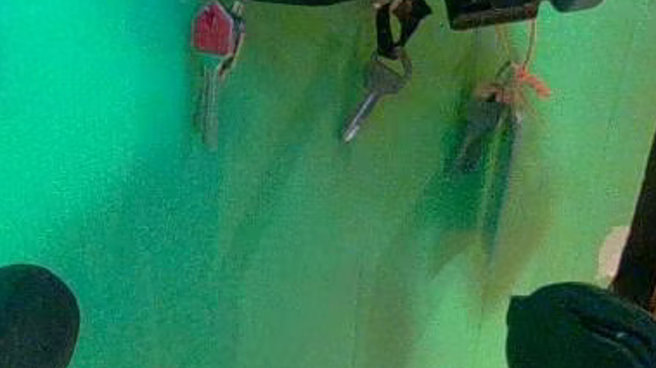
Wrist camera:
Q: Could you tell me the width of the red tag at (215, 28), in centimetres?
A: It measures about 1.5 cm.
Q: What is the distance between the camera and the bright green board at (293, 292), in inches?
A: 12.8 in, roughly.
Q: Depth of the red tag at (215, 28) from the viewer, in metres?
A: 0.240 m or so.
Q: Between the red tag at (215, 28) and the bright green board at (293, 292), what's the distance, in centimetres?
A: Approximately 13.1 cm.
